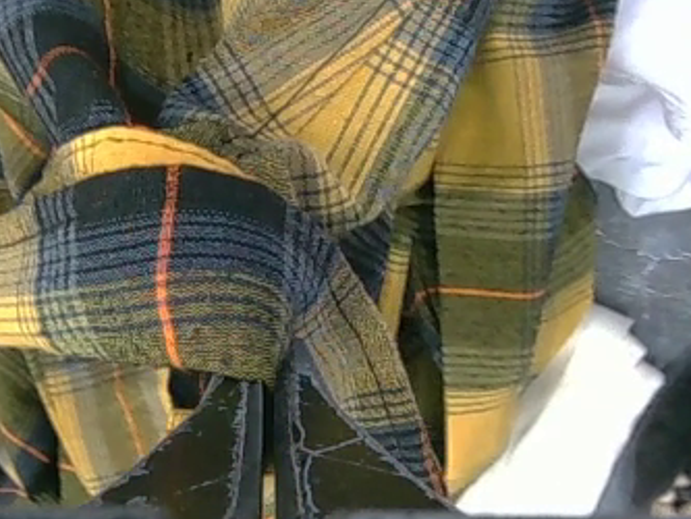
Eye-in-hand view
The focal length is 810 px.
In this image, the depth of the shirt near (241, 86) is roughly 16.5cm.
The camera depth at the spot at pixel (546, 179) is 29.9cm.
The extra depth of the spot at pixel (548, 397) over the spot at pixel (241, 478) is 31.3cm.
Of the spot at pixel (162, 418) and the spot at pixel (606, 362), the shallower in depth is the spot at pixel (162, 418).
